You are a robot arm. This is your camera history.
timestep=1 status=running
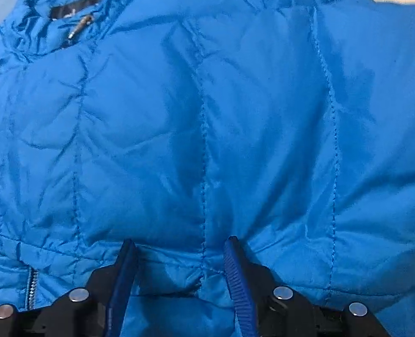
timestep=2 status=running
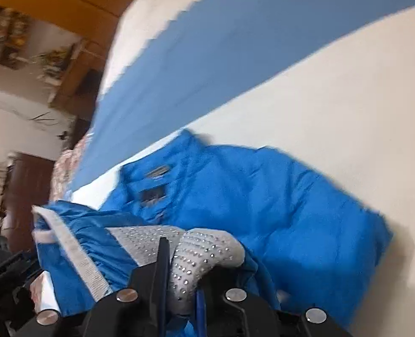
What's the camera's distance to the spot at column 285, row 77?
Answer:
Somewhere near 9.7 inches.
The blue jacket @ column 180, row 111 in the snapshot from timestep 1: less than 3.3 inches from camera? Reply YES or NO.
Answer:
NO.
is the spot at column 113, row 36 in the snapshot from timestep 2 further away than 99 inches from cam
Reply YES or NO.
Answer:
NO.
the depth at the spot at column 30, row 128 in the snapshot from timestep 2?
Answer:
91.1 inches from the camera.
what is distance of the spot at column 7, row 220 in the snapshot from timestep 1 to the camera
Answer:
That's 5.1 inches.
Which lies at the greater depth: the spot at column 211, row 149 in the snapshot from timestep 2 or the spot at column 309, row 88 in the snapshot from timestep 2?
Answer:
The spot at column 211, row 149 in the snapshot from timestep 2 is further away.
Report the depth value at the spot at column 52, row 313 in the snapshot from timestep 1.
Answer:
Depth: 2.3 inches.
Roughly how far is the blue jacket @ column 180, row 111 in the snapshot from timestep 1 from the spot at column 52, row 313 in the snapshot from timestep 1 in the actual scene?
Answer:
Somewhere around 4.1 inches.
